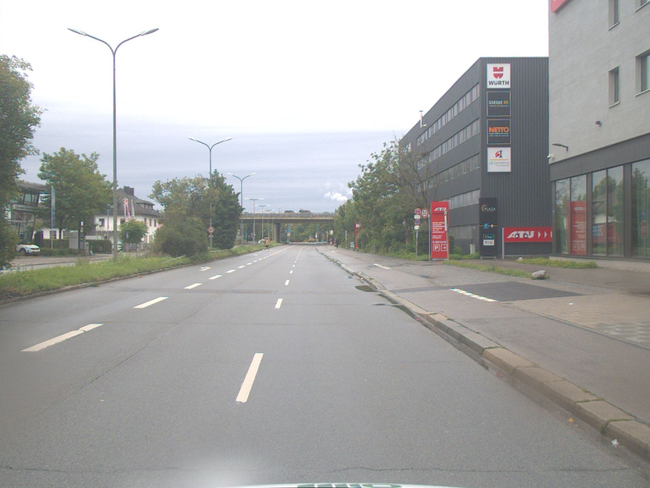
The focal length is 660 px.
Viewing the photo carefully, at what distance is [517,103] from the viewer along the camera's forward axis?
42260 mm

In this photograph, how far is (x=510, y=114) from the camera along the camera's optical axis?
42.1 metres

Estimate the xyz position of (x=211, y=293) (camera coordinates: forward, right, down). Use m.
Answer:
(19.49, -3.37, 1.39)

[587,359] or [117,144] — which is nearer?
[587,359]

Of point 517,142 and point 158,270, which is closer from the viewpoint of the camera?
point 158,270

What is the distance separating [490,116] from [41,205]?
49387mm

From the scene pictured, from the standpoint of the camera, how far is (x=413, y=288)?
20.9m

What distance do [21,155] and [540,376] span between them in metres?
13.0

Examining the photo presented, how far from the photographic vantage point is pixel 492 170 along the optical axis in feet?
138

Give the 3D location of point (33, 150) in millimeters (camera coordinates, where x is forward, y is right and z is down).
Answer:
(16204, -7242, -2211)

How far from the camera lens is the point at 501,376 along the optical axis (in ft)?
24.9

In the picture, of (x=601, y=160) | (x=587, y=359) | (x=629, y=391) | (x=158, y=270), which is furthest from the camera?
(x=158, y=270)

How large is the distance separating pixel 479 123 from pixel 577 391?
37.6 meters

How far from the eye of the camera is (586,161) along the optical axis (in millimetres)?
30207

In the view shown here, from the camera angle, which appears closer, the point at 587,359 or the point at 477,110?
the point at 587,359

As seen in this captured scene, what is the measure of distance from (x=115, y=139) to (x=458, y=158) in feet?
89.0

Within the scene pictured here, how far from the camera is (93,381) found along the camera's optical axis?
23.5 feet

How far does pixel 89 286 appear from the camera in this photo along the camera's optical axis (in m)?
21.2

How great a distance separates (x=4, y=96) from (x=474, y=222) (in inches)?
1370

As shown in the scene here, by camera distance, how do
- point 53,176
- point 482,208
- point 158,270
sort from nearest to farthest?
point 158,270, point 482,208, point 53,176

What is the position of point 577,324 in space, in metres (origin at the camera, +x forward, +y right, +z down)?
(10.89, 4.16, 1.27)

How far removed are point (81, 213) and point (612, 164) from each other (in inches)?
2290

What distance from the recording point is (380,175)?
183ft
